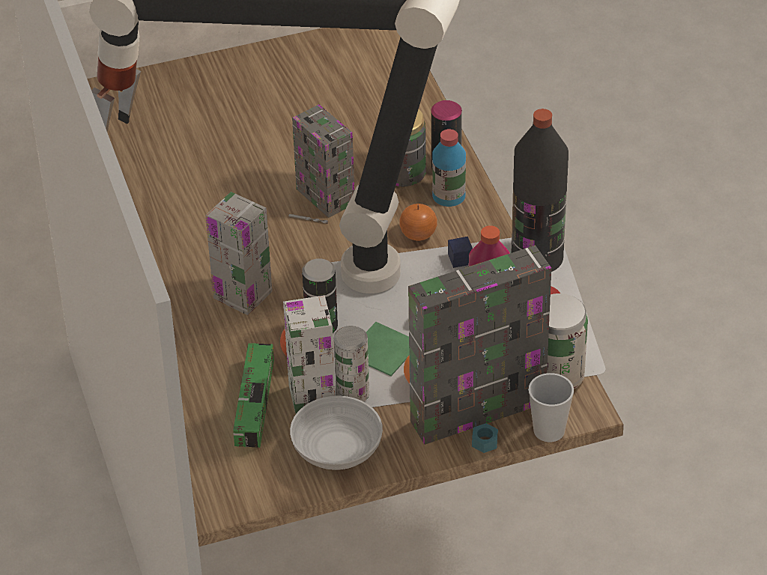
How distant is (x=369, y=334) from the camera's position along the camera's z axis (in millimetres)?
3786

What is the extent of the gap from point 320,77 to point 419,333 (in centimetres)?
93.6

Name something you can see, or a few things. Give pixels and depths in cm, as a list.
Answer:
- nut (487, 433): 362.2 cm
- bottle (449, 170): 395.2 cm

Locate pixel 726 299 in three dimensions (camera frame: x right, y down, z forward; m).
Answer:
(0.711, 0.024, 4.830)

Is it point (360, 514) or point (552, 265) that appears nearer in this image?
point (552, 265)

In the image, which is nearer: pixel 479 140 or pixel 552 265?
pixel 552 265

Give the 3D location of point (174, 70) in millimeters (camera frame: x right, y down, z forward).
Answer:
(-384, -401, 4290)

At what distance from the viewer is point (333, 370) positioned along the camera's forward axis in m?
3.61

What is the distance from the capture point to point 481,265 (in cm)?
347.3

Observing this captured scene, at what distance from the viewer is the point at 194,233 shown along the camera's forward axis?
3.97 meters

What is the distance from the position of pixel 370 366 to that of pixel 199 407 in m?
0.28

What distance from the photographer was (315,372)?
3.60 meters

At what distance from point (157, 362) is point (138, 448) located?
22.79 inches

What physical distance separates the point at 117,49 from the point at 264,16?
0.28 m

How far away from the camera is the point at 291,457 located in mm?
3605

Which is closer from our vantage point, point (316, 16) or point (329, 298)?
point (316, 16)

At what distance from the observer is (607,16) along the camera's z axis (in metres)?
5.52

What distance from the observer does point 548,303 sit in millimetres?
3518
